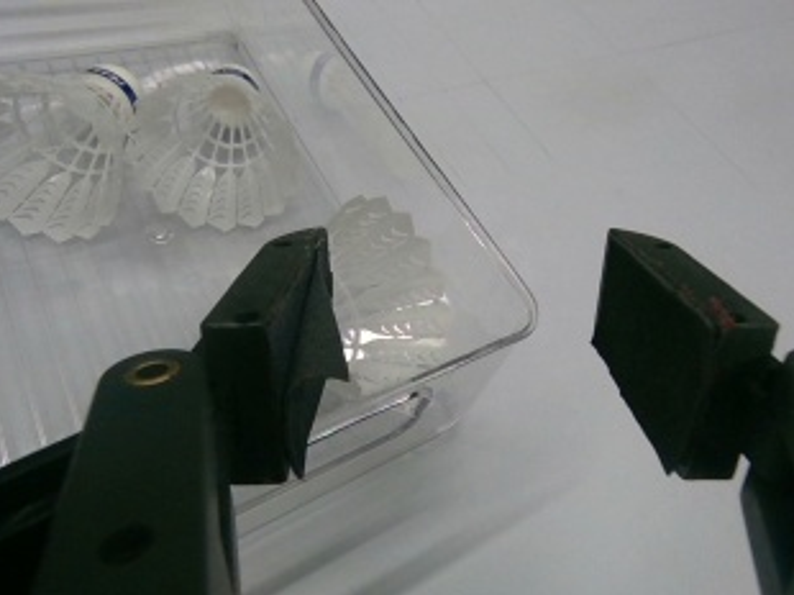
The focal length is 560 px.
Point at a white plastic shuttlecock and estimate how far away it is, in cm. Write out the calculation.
Position in the image: (213, 157)
Endpoints: (167, 83), (257, 223)
Size in the image = sqrt((257 - 167)**2 + (223 - 83)**2) = 166 px
Real size ~ 6.6 cm
Depth = focal length * real size / size in the image = 560 * 6.6 / 166 = 22.3 cm
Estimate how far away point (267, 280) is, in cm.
9.0
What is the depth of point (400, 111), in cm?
30.4
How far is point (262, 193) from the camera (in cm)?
24.2
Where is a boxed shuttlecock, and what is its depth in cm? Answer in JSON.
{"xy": [111, 165], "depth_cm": 23.1}
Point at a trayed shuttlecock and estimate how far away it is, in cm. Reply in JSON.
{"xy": [395, 314], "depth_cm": 18.8}
